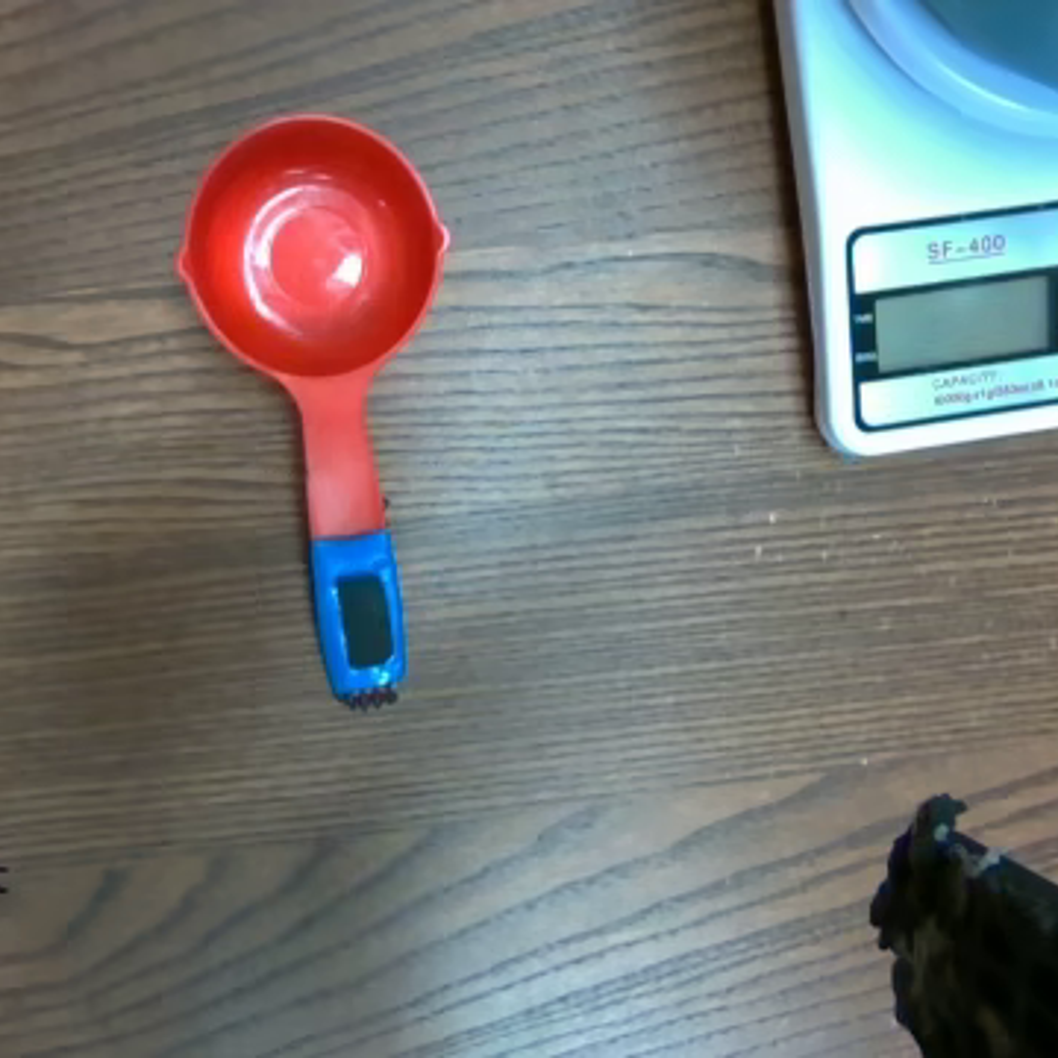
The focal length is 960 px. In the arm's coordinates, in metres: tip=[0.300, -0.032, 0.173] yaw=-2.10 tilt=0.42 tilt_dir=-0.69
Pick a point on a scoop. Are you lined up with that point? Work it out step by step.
Scoop: at (315, 239)
Where the gripper would land: (398, 631)
Gap right in the image ~ -0.024 m
Gap up in the image ~ 0.106 m
Image right, in the arm's axes = (cos(yaw), sin(yaw)) = (cos(-2.10), sin(-2.10)) = (-0.505, -0.863)
Image up, in the arm's axes = (-sin(yaw), cos(yaw)) = (0.863, -0.505)
Move = gap right * image right + gap up * image up = -0.024 * (-0.505, -0.863) + 0.106 * (0.863, -0.505) = (0.104, -0.033) m
Target = tip + move = (0.300, -0.032) + (0.104, -0.033) = (0.404, -0.065) m
Distance to move = sqrt(0.104**2 + (-0.033)**2) = 0.109 m
Lined up (within 0.02 m)? 0.109 >= 0.02, so no
